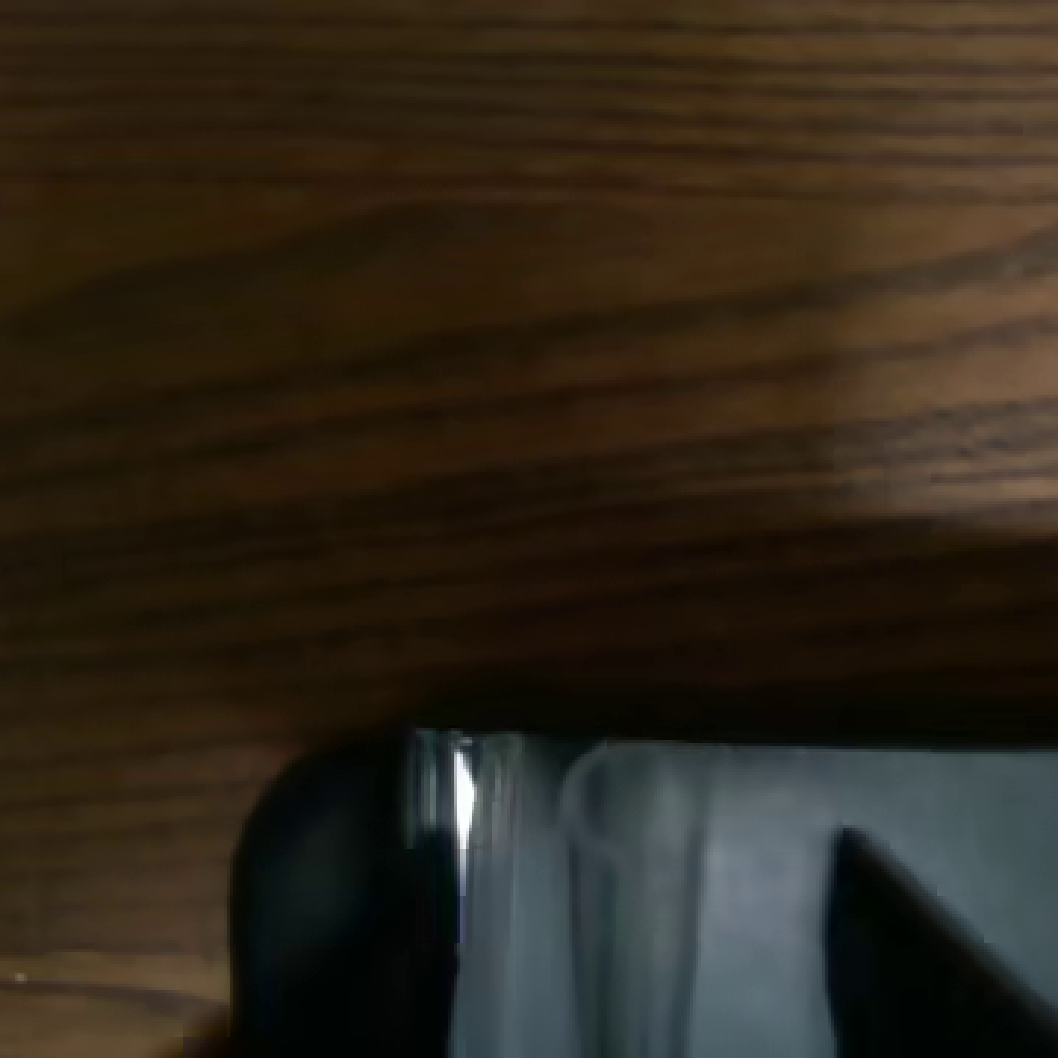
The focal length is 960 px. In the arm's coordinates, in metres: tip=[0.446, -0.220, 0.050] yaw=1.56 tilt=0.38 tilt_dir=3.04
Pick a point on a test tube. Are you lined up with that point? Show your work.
Test tube: pixel (514, 920)
Where the gripper would land: (630, 732)
Gap right in the image ≈ -0.018 m
Gap up in the image ≈ -0.030 m
Image right, in the arm's axes = (cos(yaw), sin(yaw)) = (cos(1.56), sin(1.56)) = (0.011, 1.000)
Image up, in the arm's axes = (-sin(yaw), cos(yaw)) = (-1.000, 0.011)
Move = gap right × image right + gap up × image up = -0.018 × (0.011, 1.000) + (-0.030) × (-1.000, 0.011) = (0.030, -0.018) m
Target = tip + move = (0.446, -0.220) + (0.030, -0.018) = (0.476, -0.238) m
Length of the move = √(0.030² + (-0.018)²) = 0.035 m
Lined up (within 0.02 m)? 0.035 ≥ 0.02, so no
